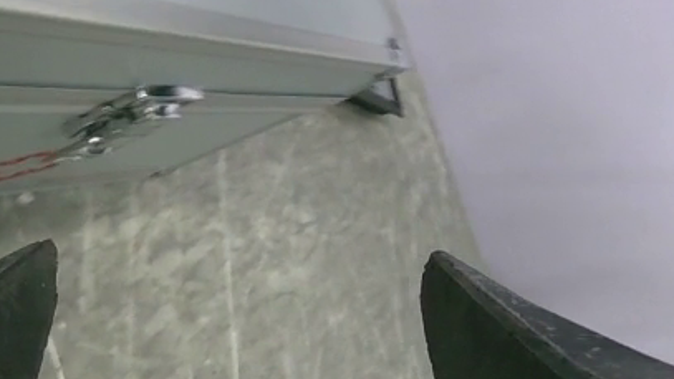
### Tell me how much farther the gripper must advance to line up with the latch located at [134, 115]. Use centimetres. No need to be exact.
6 cm.

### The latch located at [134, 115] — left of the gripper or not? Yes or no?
Yes.

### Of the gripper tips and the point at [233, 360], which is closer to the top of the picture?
The gripper tips.

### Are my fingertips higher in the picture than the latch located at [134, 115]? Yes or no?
No.

